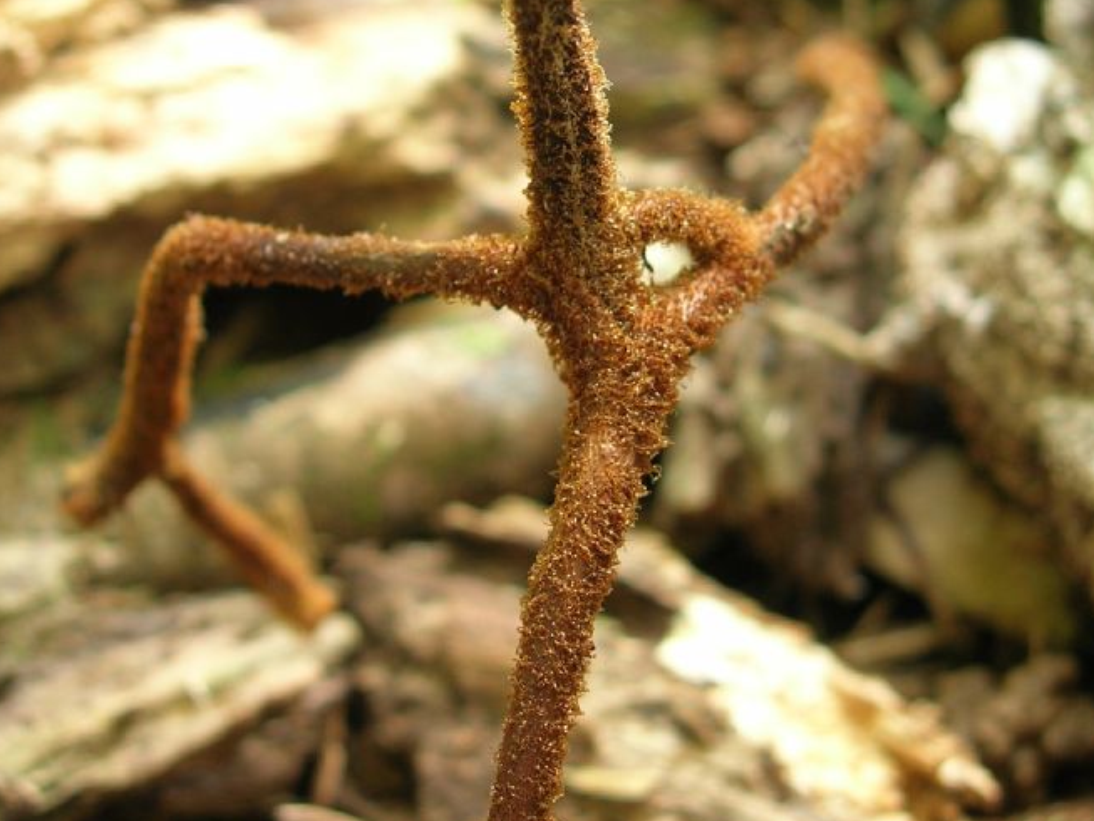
<question>How much farther into the scene does the point at (955, 635) lie than the thin stem branch at (253, 267)?</question>
<answer>Approximately 31 millimeters</answer>
<question>What distance separates the point at (146, 357) from the camera?</question>
<answer>Approximately 87 millimeters</answer>
<question>Can you tell how far the point at (1074, 468) is from the camera?</question>
<answer>Approximately 96 millimeters</answer>
<question>How far back from the lens is the point at (473, 530)?</question>
<answer>Approximately 111 millimeters</answer>
<question>Not the pixel distance, the real one: how far is the point at (473, 530) from the thin stem branch at (253, 267)?</question>
<answer>Approximately 39 millimeters</answer>
